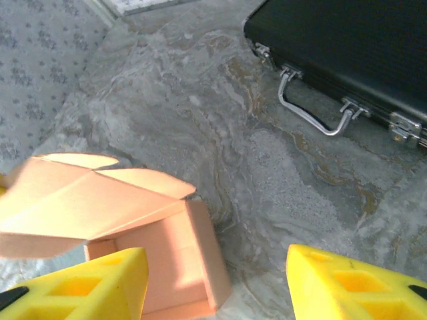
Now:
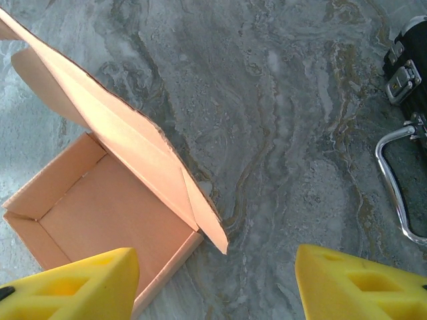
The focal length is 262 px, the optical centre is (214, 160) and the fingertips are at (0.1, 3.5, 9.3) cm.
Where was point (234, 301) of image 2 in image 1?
[254, 256]
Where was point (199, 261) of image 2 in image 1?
[218, 247]
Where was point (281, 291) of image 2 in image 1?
[279, 227]
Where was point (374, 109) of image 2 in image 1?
[268, 81]
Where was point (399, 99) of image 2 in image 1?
[272, 65]
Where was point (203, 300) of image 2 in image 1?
[234, 270]
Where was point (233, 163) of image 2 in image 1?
[205, 174]
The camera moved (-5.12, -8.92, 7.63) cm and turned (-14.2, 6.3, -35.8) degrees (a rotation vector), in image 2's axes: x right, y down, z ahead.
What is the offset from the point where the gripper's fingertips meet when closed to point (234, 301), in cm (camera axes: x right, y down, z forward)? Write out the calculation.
Same point in image 1: (254, 256)
Lens distortion: small
Corrected for the turn = (254, 256) rotated by (14.2, -6.3, 35.8) degrees = (184, 187)
Parallax in y = 187 - 301 = -114 px
Pixels from centre = 187 - 160 = 27 px
Depth = (focal length * move down - pixels from centre * move ahead) / parallax = (262 * (-8.92) - 27 * 7.63) / (-114) = (-2337.04 - 206.01) / (-114) = -2543.05 / (-114) = 22.3 cm
Right of the camera = (x - centre x) * depth / focal length = (234 - 214) * 22.3 / 262 = 1.7 cm
Down from the camera = (y - centre y) * depth / focal length = (301 - 160) * 22.3 / 262 = 12.0 cm
From the fingertips = (right, down, depth) - fingertips = (1.7, 12.0, 22.3) - (0.1, 3.5, 9.3) = (1.6, 8.5, 13.0) cm
Is that point where the fingertips would close? no
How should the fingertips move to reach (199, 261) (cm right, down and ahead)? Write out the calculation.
Same point in image 1: (218, 247)
Lens distortion: small
Corrected for the turn = (218, 247) rotated by (14.2, -6.3, 35.8) degrees = (160, 162)
Parallax in y = 162 - 261 = -99 px
Pixels from centre = 162 - 160 = 2 px
Depth = (focal length * move down - pixels from centre * move ahead) / parallax = (262 * (-8.92) - 2 * 7.63) / (-99) = (-2337.04 - 15.26) / (-99) = -2352.3 / (-99) = 23.8 cm
Right of the camera = (x - centre x) * depth / focal length = (199 - 214) * 23.8 / 262 = -1.4 cm
Down from the camera = (y - centre y) * depth / focal length = (261 - 160) * 23.8 / 262 = 9.2 cm
From the fingertips = (right, down, depth) - fingertips = (-1.4, 9.2, 23.8) - (0.1, 3.5, 9.3) = (-1.5, 5.7, 14.5) cm
Is that point where the fingertips would close? no
